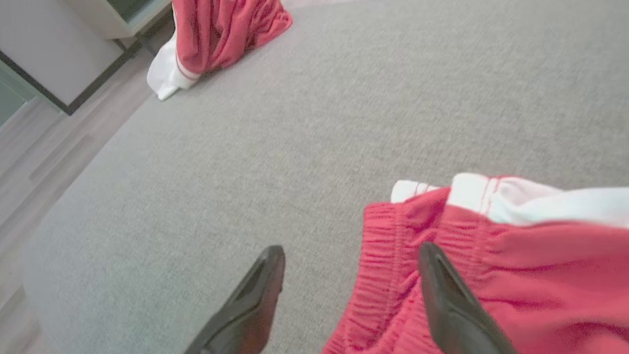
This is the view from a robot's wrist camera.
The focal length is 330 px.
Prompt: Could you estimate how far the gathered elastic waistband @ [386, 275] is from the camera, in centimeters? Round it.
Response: 13cm

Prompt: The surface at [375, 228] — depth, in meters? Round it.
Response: 0.14m

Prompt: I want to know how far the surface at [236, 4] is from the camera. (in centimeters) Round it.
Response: 41cm

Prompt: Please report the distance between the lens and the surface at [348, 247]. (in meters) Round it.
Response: 0.18m

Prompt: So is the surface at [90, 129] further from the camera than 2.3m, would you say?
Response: no

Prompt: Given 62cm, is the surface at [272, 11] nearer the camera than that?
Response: yes

